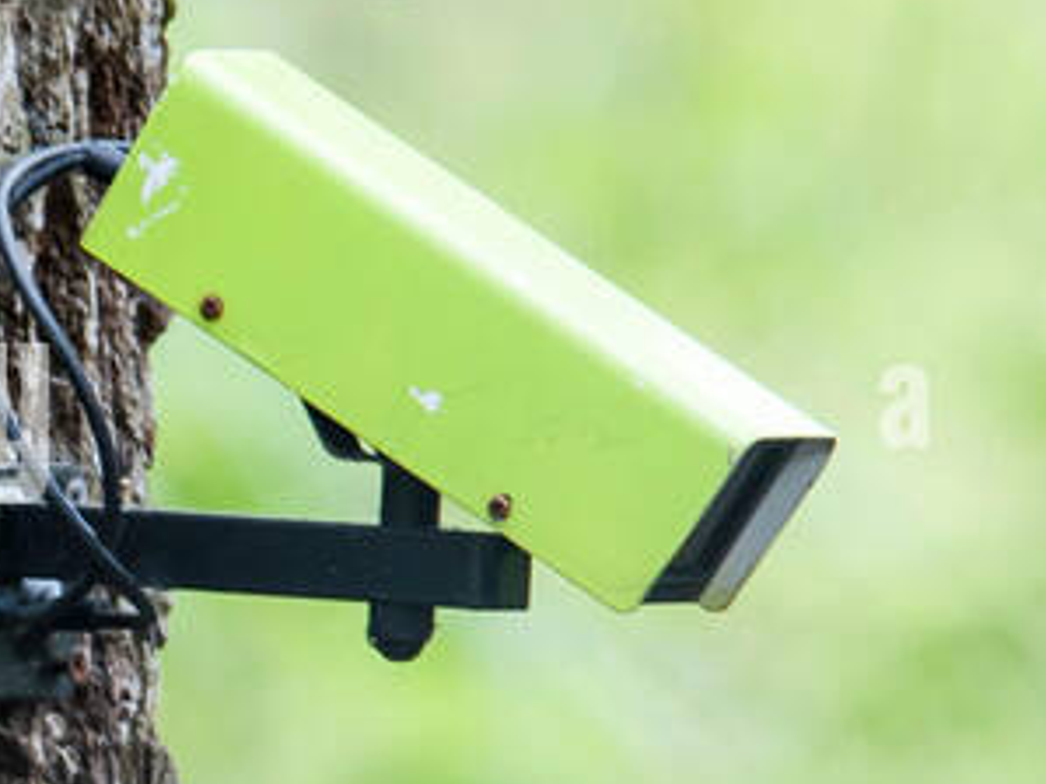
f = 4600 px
Question: I'm curious how wide the camera housing at (456, 334) is.
Answer: Approx. 0.08 m

Question: Tell me the distance from the camera to the camera housing at (456, 334).
Answer: Approx. 1.40 m

